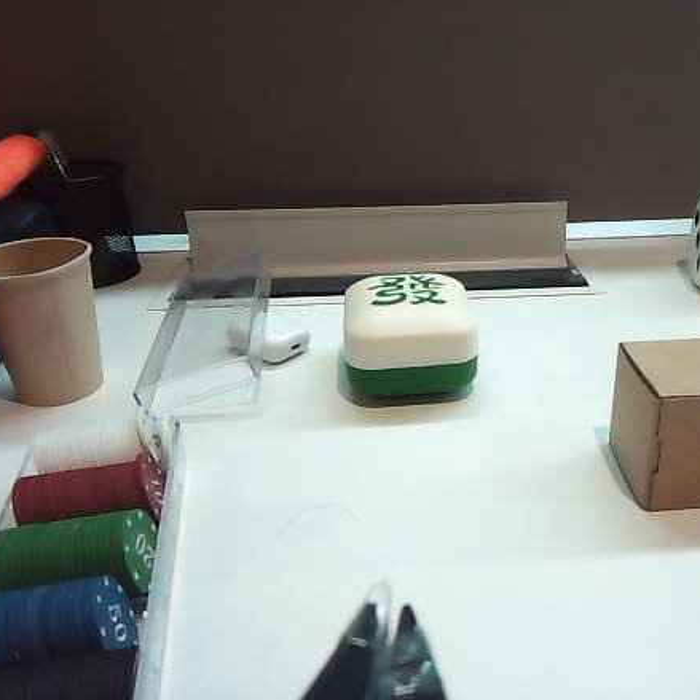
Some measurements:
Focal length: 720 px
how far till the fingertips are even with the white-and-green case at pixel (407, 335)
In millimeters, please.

334

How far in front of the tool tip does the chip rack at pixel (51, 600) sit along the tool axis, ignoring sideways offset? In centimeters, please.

12.3

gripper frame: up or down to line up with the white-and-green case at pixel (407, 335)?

down

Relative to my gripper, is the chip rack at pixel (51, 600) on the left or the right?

left

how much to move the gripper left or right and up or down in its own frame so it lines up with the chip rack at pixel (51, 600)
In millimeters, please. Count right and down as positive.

(-141, 133)

